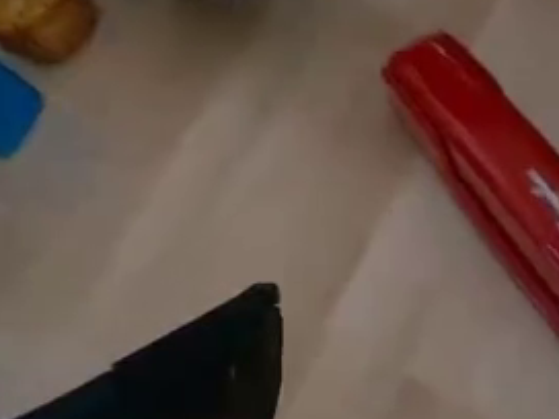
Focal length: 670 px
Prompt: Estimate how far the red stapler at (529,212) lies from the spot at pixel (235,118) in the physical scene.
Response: About 18.9 centimeters apart.

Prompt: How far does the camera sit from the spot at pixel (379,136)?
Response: Close to 34.3 centimeters.

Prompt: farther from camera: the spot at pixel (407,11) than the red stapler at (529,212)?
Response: yes

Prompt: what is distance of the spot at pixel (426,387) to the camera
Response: The depth is 27.9 centimeters.

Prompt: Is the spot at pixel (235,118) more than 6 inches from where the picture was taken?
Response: yes

